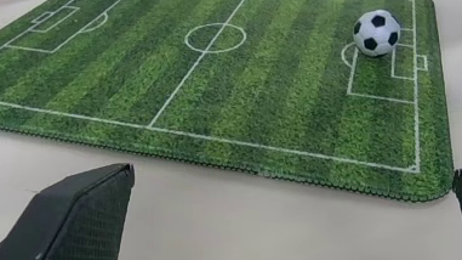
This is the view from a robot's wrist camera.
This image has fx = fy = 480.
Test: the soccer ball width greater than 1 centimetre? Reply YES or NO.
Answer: YES.
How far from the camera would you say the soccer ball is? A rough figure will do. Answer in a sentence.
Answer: Seen from the camera, the soccer ball lies at a depth of 24 centimetres.
